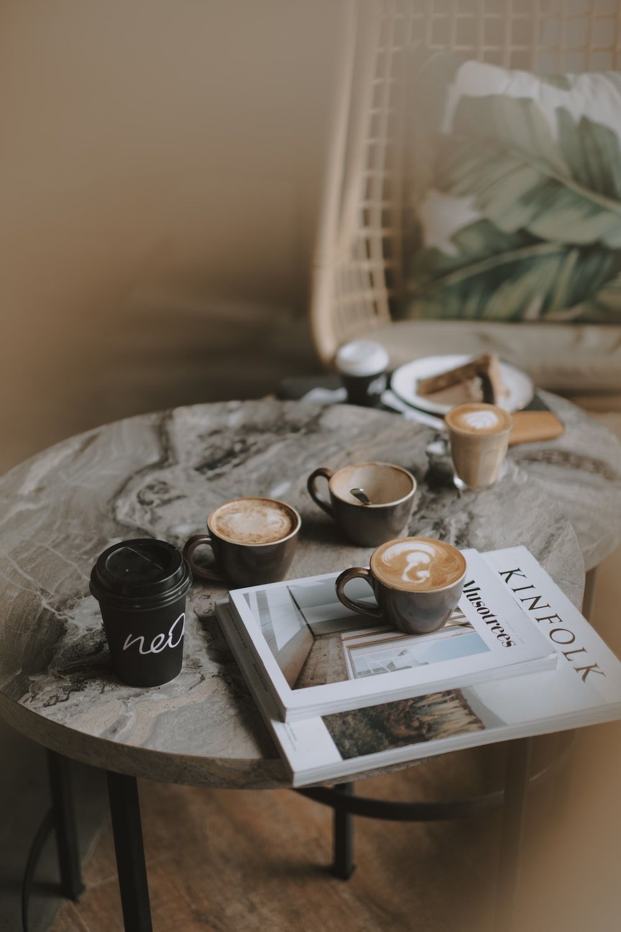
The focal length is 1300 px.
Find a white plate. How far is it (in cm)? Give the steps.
Location: (451, 361)
Endpoints: (392, 378), (533, 388)
Size in the image = √((533 − 392)² + (388 − 378)²) = 141 px
True size ≈ 19.9 cm
Distance = focal length × true size ÷ size in the image = 1300 × 19.9 ÷ 141 = 183.5 cm
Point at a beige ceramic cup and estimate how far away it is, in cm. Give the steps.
Location: (248, 542)
Endpoints: (189, 563), (301, 522)
Size in the image = √((301 − 189)² + (563 − 522)²) = 119 px
True size ≈ 11.5 cm
Distance = focal length × true size ÷ size in the image = 1300 × 11.5 ÷ 119 = 125.6 cm
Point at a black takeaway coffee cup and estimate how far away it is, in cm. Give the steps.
Location: (143, 609)
Endpoints: (137, 540), (148, 685)
Size in the image = √((148 − 137)² + (685 − 540)²) = 145 px
True size ≈ 12.4 cm
Distance = focal length × true size ÷ size in the image = 1300 × 12.4 ÷ 145 = 111.2 cm
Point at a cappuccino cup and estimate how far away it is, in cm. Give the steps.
Location: (410, 583)
Endpoints: (337, 594), (464, 575)
Size in the image = √((464 − 337)² + (594 − 575)²) = 128 px
True size ≈ 11.5 cm
Distance = focal length × true size ÷ size in the image = 1300 × 11.5 ÷ 128 = 116.8 cm
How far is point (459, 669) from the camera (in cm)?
110.8
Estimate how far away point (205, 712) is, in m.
1.11
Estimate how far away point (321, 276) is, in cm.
215.6
